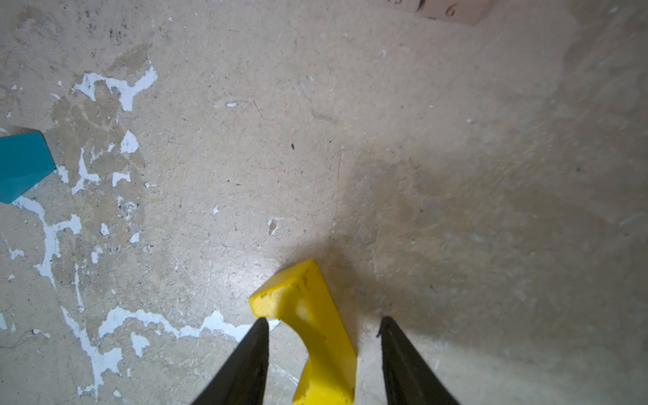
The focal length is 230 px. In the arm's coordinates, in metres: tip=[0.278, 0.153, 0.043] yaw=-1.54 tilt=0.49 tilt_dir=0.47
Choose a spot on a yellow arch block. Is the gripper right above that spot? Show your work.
Yellow arch block: pixel (316, 333)
Spot straight below the gripper: (324, 322)
Offset right in the picture ≈ -0.003 m
Offset up in the picture ≈ -0.004 m
Picture right, in the arm's axes = (cos(yaw), sin(yaw)) = (cos(-1.54), sin(-1.54)) = (0.031, -1.000)
Picture up, in the arm's axes = (-sin(yaw), cos(yaw)) = (1.000, 0.031)
Move = offset right · picture right + offset up · picture up = -0.003 · (0.031, -1.000) + (-0.004) · (1.000, 0.031) = (-0.004, 0.003) m
New position = tip + move = (0.278, 0.153) + (-0.004, 0.003) = (0.274, 0.156) m
Distance to move = √((-0.004)² + 0.003²) = 0.005 m
Lined up (within 0.02 m)? 0.005 < 0.02, so yes
